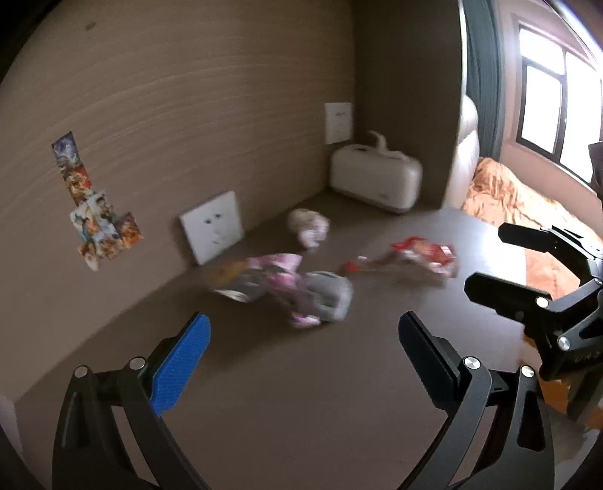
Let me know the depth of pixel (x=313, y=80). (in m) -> 0.315 metres.
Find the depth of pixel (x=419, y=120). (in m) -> 0.346 metres.
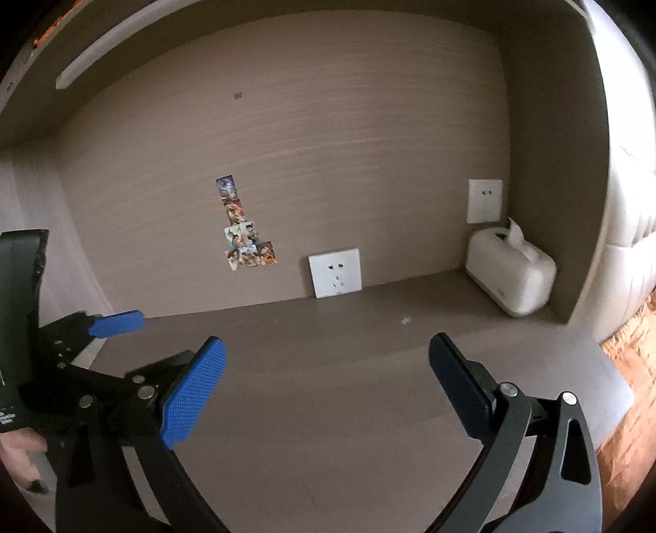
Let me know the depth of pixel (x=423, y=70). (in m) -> 0.278 metres.
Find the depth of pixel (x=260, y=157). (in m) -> 0.335 metres.
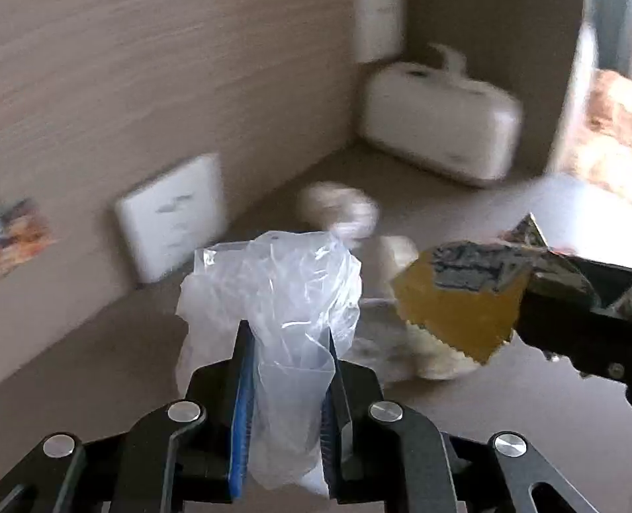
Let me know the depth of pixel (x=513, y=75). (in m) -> 0.399 metres.
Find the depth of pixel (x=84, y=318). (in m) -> 0.282 metres.
